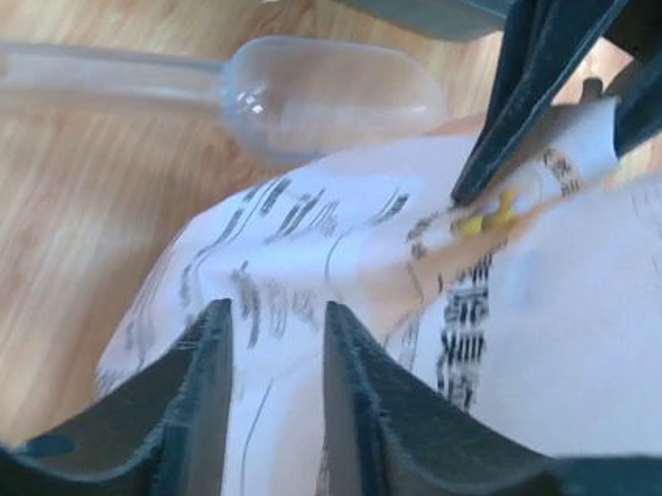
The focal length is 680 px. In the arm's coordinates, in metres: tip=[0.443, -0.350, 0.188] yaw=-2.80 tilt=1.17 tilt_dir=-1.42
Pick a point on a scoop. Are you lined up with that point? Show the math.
Scoop: at (310, 97)
Spot straight below the gripper: (124, 355)
Offset right in the image ≈ 0.091 m
Offset up in the image ≈ 0.141 m
Image right, in the arm's axes = (cos(yaw), sin(yaw)) = (cos(-2.80), sin(-2.80)) = (-0.942, -0.335)
Image up, in the arm's axes = (-sin(yaw), cos(yaw)) = (0.335, -0.942)
Move = offset right · image right + offset up · image up = 0.091 · (-0.942, -0.335) + 0.141 · (0.335, -0.942) = (-0.038, -0.163) m
New position = tip + move = (0.443, -0.350) + (-0.038, -0.163) = (0.405, -0.513) m
Length of the move = √((-0.038)² + (-0.163)²) = 0.167 m
Lined up (within 0.02 m)? 0.167 ≥ 0.02, so no
